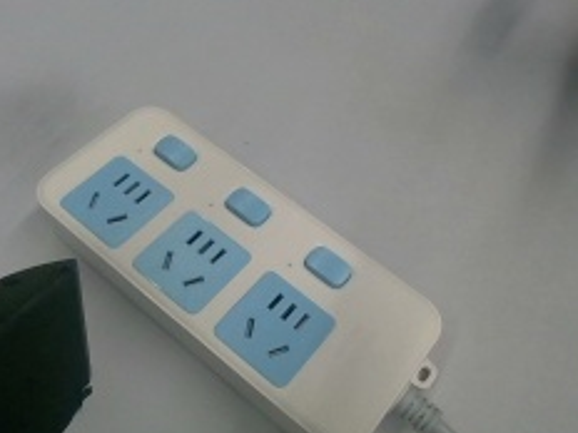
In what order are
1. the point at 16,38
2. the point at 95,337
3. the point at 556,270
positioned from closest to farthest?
the point at 95,337, the point at 556,270, the point at 16,38

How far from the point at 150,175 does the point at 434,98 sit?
169 mm

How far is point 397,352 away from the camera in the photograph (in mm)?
197

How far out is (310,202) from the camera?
10.45 inches

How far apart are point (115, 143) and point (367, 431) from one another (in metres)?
0.159

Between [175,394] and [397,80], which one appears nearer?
[175,394]

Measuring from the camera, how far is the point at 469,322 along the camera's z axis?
0.780 feet

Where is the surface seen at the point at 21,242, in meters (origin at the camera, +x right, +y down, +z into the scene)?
(-0.120, 0.012, 0.243)

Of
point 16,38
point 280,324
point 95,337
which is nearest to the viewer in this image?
point 280,324

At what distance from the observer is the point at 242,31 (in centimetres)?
32.7

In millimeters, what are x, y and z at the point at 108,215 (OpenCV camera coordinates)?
(-73, 0, 220)

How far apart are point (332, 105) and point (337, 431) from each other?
0.180 metres

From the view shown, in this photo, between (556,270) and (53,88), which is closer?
(556,270)

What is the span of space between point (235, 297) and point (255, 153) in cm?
9.8

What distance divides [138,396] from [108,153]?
0.341ft

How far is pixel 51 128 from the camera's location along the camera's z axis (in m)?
0.279

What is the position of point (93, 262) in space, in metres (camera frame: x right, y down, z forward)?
(-0.081, 0.019, 0.225)

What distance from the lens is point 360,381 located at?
19.0cm

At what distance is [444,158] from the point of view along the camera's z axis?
28.7 centimetres

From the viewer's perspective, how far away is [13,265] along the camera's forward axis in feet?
0.779

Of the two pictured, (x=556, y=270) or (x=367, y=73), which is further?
(x=367, y=73)

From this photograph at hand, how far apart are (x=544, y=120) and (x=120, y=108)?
23.4 cm

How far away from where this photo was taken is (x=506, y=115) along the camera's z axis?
0.306m
